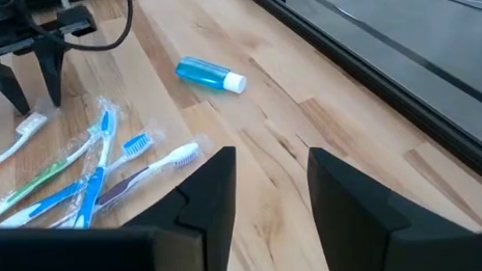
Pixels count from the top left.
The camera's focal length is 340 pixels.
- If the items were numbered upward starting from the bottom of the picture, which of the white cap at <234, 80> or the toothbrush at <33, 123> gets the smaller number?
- The toothbrush
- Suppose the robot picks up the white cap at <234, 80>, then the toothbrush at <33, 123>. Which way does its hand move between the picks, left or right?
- Left
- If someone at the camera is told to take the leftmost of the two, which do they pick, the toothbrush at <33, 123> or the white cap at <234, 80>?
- The toothbrush
